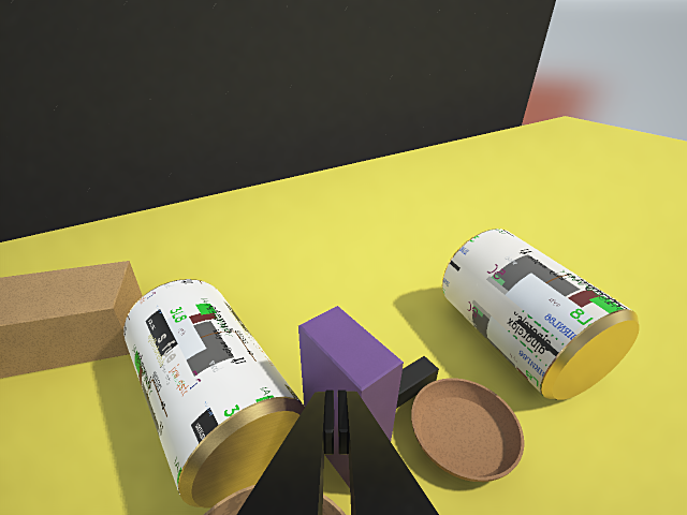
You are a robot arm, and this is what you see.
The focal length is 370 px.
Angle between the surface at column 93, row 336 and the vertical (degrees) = 0
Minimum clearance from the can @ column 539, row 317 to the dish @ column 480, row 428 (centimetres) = 2
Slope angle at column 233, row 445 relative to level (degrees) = 90
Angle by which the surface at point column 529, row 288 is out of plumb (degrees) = 57
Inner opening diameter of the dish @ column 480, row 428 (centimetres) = 6
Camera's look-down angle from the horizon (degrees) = 34
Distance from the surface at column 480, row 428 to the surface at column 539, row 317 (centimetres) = 8
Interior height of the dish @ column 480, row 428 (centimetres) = 1
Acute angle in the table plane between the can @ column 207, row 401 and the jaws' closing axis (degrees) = 54
